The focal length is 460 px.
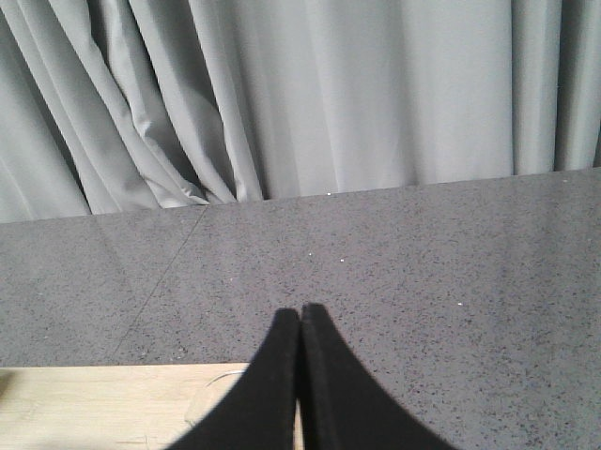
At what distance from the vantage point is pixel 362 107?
0.597 metres

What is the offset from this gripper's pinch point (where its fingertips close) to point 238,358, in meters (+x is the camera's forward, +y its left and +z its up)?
(0.298, 0.059, -0.097)

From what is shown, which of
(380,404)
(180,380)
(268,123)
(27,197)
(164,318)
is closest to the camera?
(380,404)

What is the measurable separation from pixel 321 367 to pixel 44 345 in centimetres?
49.1

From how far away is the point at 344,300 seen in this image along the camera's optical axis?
457mm

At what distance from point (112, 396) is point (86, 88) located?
43.1 centimetres

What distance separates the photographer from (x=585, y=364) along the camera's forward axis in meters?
0.347

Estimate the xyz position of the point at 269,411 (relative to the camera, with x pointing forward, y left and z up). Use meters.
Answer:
(0.071, 0.005, -0.030)

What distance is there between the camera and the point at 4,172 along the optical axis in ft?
2.394

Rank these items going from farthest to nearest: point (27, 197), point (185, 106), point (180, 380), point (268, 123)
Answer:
point (27, 197), point (268, 123), point (185, 106), point (180, 380)

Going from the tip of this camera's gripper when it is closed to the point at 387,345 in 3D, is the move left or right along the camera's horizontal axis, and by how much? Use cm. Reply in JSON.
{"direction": "right", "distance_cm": 7.1}

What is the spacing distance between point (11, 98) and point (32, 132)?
5.2 cm

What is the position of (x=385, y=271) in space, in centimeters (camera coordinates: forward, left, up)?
(48.6, -8.6, -5.9)

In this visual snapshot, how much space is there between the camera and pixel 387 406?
0.072m

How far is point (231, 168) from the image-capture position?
26.55 inches

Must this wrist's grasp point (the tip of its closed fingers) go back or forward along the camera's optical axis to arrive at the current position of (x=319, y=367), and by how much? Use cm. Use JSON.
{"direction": "back", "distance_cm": 3.3}

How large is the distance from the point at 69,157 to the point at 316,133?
1.300 feet

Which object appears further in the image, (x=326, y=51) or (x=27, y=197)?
(x=27, y=197)

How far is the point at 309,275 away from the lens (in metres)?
0.504

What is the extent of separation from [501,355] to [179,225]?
1.487ft

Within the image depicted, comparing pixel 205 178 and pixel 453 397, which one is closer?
pixel 453 397

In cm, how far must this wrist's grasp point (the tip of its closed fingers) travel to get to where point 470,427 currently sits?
26.0

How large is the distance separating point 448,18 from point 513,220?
24.3 centimetres

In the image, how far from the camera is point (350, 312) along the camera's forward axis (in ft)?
1.447

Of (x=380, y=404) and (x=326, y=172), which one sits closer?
(x=380, y=404)

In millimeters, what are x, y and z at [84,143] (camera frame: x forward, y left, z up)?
(660, 313, 102)

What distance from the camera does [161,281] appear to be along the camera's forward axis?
0.544 meters
